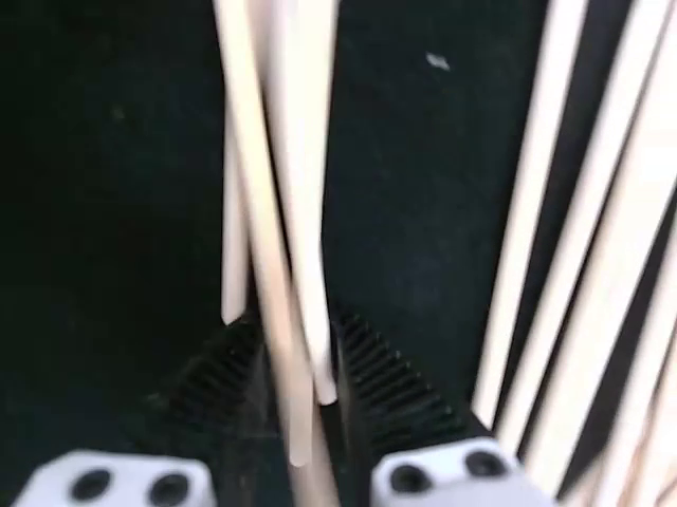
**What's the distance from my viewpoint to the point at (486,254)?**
The point at (486,254) sits about 11.6 centimeters away.

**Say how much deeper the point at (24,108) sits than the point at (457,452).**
Roughly 2.5 centimeters.

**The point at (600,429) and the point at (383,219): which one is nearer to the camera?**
the point at (383,219)

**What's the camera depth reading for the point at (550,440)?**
Its depth is about 13.8 centimeters.

